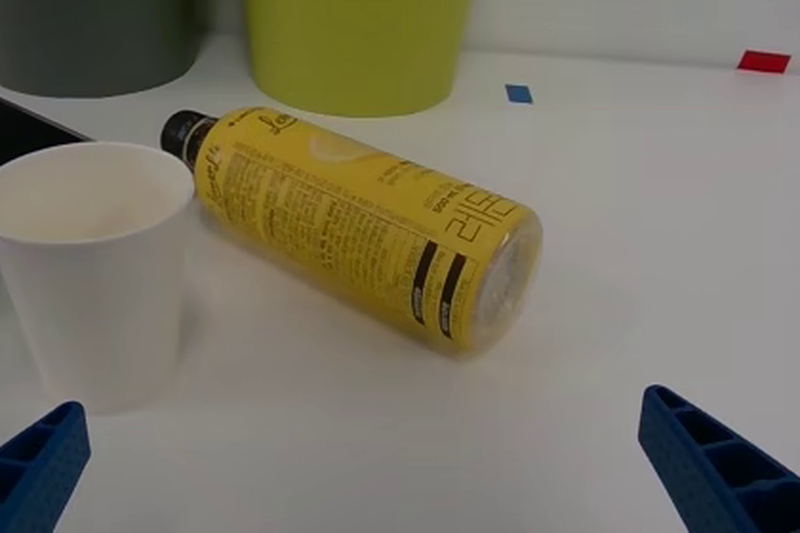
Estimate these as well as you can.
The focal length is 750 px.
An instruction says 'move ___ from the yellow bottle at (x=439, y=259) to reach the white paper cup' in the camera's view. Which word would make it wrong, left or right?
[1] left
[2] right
2
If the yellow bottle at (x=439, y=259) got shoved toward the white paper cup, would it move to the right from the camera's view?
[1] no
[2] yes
1
